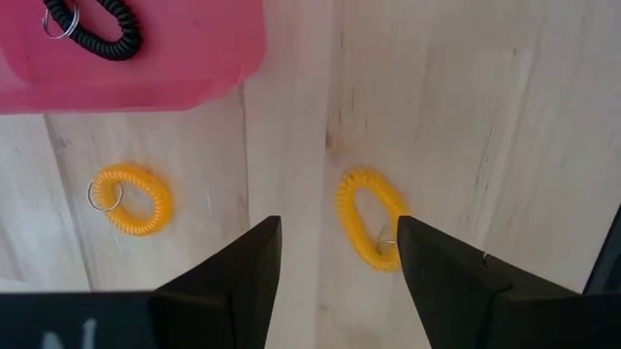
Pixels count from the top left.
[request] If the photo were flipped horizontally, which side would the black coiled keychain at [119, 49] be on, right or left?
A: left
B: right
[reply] B: right
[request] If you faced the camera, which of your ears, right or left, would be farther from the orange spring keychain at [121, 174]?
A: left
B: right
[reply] A: left
